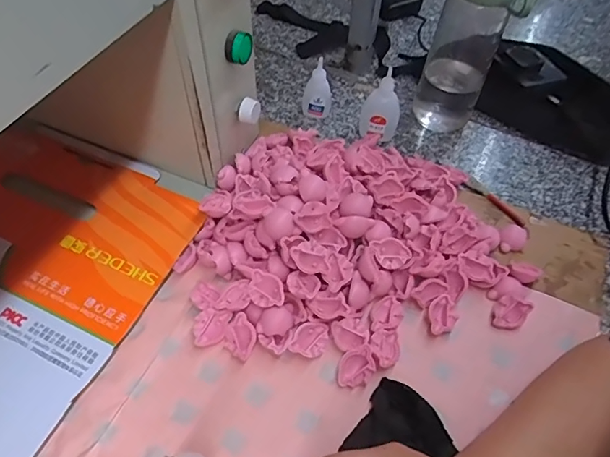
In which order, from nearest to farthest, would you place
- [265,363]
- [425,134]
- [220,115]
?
1. [265,363]
2. [220,115]
3. [425,134]

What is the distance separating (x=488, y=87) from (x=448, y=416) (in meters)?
0.377

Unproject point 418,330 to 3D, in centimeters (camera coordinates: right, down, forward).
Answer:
(10.1, 9.1, 41.7)

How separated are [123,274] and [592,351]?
38.4cm

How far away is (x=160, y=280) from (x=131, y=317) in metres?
0.040

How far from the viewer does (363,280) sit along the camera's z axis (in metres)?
0.410

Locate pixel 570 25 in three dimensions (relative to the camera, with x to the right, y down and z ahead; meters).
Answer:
(0.363, -0.277, 0.641)

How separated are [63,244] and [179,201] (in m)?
0.112

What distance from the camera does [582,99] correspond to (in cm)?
56.4

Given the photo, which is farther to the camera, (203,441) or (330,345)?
(330,345)

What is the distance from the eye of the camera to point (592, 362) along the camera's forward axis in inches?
13.28

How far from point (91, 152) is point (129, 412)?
277mm

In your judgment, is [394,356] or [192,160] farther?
[192,160]

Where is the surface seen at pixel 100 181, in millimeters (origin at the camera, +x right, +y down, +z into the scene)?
(-209, -48, 480)

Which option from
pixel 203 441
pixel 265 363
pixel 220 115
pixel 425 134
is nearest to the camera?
pixel 203 441

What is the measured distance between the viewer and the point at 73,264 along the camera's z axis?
0.426 metres

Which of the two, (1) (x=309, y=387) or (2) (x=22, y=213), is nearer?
(1) (x=309, y=387)

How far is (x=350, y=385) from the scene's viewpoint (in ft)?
1.255

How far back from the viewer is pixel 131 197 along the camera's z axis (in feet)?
1.534

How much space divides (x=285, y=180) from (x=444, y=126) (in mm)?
250

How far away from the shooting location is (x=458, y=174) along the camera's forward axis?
1.679ft

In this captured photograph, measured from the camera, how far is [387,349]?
396 mm

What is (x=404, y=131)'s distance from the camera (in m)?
0.574
